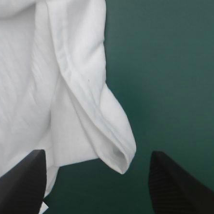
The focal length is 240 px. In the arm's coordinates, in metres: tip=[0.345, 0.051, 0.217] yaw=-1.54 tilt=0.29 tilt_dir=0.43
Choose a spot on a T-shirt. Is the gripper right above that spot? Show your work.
T-shirt: at (110, 140)
Going straight down, the gripper lands at: (109, 127)
Offset right in the image ≈ 0.001 m
Offset up in the image ≈ -0.014 m
Image right, in the arm's axes = (cos(yaw), sin(yaw)) = (cos(-1.54), sin(-1.54)) = (0.031, -1.000)
Image up, in the arm's axes = (-sin(yaw), cos(yaw)) = (1.000, 0.031)
Move = offset right × image right + offset up × image up = 0.001 × (0.031, -1.000) + (-0.014) × (1.000, 0.031) = (-0.014, -0.001) m
Goal = tip + move = (0.345, 0.051) + (-0.014, -0.001) = (0.331, 0.050) m
Distance to move = √((-0.014)² + (-0.001)²) = 0.014 m
Lined up (within 0.02 m)? 0.014 < 0.02, so yes
